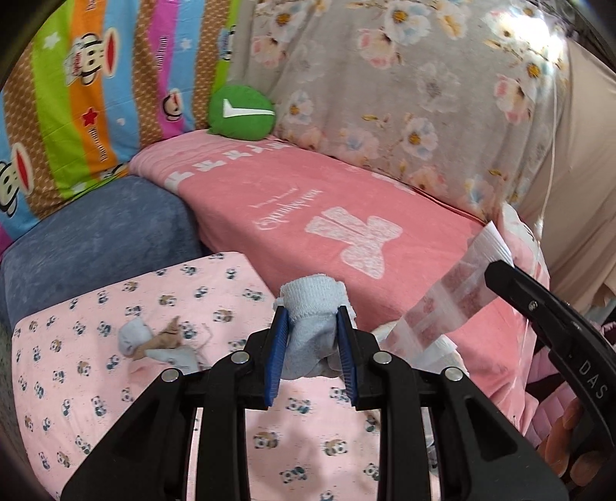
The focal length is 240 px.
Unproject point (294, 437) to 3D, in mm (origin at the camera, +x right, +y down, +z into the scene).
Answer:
(-26, 260, 258)

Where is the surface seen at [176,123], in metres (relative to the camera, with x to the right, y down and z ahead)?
(-0.596, -0.561, 0.797)

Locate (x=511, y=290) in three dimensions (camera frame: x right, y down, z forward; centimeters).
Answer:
(10.8, 2.0, 9.5)

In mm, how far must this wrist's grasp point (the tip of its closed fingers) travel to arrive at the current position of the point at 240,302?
326

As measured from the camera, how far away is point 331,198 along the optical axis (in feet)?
2.350

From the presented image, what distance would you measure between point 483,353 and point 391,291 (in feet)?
0.896

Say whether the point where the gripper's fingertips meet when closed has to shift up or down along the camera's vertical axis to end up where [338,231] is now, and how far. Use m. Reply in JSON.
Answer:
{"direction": "up", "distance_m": 0.086}

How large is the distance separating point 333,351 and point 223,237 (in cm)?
56.2

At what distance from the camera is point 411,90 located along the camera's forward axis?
0.700 m

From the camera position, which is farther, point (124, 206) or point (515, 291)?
point (124, 206)

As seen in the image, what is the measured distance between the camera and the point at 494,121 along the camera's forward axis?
23.65 inches

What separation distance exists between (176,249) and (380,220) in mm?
648

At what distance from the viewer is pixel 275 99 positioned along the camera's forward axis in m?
1.015

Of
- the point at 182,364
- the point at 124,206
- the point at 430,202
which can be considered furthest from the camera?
the point at 430,202

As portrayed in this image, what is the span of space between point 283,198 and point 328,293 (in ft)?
1.890

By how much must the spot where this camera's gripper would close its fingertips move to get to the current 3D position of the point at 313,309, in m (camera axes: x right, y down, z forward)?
(0.000, -0.008, -0.021)

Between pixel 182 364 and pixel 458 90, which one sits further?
pixel 458 90

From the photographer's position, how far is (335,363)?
11.4cm

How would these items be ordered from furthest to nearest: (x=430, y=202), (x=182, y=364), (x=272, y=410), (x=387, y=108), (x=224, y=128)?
(x=224, y=128) > (x=430, y=202) > (x=387, y=108) > (x=272, y=410) > (x=182, y=364)

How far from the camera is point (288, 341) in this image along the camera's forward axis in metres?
0.109

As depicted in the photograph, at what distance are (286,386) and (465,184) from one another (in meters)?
0.957

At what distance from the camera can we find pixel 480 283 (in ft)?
0.398

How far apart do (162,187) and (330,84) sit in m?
0.787

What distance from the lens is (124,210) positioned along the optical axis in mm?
551

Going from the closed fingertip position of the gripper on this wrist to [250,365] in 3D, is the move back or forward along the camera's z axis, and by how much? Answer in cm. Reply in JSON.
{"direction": "back", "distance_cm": 5.7}

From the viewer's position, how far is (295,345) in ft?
0.356

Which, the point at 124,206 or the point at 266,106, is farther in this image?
the point at 266,106
